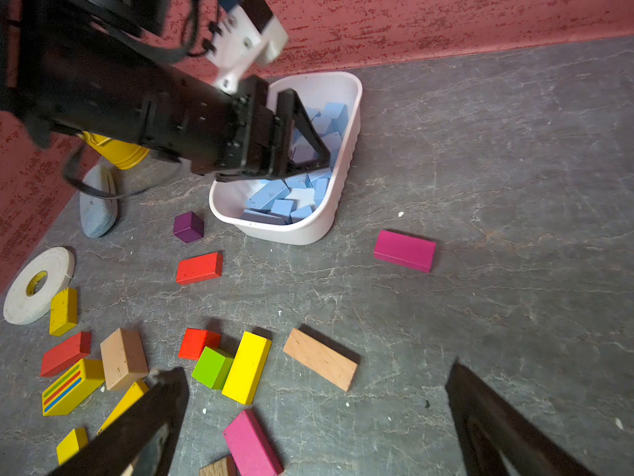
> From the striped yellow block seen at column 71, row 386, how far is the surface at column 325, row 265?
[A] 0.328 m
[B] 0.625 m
A
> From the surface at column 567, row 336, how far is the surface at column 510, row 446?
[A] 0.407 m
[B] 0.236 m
B
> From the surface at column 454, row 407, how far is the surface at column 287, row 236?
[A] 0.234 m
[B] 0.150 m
A
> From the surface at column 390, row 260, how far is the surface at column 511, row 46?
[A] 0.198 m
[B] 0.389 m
B
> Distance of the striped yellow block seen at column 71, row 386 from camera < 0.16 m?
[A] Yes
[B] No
B
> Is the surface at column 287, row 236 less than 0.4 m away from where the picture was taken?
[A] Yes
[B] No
A
